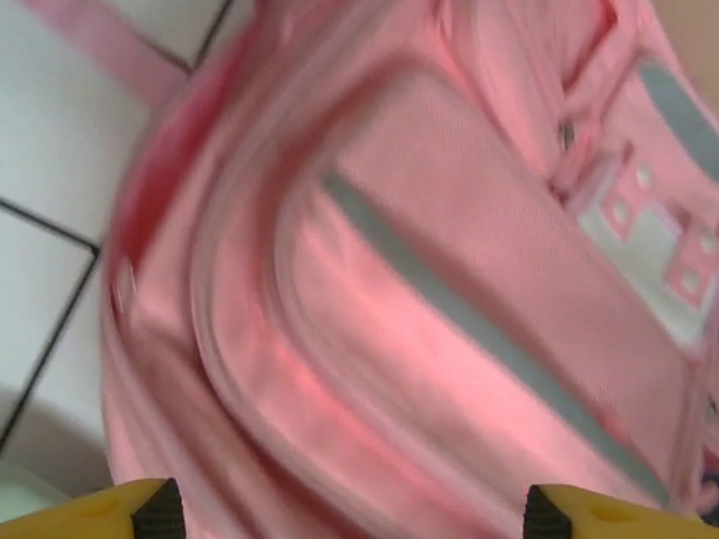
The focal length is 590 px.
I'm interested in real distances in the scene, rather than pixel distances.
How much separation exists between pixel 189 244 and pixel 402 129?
0.320 feet

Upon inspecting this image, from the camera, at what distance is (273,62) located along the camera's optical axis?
0.232 meters

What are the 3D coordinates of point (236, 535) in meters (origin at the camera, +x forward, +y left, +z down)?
(0.182, 0.039, 0.085)

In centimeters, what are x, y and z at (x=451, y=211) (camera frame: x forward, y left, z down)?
(24.6, -3.8, -2.4)

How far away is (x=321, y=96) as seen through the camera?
238 millimetres

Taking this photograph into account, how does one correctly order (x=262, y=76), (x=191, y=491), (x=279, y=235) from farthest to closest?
1. (x=262, y=76)
2. (x=279, y=235)
3. (x=191, y=491)

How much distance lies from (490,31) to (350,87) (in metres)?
0.081

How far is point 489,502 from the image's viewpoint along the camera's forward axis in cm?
22.0

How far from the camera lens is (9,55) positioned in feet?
0.822

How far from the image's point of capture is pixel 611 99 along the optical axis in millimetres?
344

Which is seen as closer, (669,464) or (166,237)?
(166,237)

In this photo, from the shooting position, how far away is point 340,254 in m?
0.207

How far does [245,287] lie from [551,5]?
23.2cm

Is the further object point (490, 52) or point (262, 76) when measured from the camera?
point (490, 52)

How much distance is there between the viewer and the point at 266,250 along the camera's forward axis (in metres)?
0.205

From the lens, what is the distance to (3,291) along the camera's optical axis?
241mm

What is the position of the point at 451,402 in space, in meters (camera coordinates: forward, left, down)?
(0.218, -0.034, 0.050)

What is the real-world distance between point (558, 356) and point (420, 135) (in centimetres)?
11.7

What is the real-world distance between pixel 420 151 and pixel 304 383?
106 mm

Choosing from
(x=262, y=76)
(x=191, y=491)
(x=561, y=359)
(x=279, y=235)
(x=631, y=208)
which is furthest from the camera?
(x=631, y=208)

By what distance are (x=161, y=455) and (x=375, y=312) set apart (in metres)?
0.087

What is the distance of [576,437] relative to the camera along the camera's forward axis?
248 millimetres
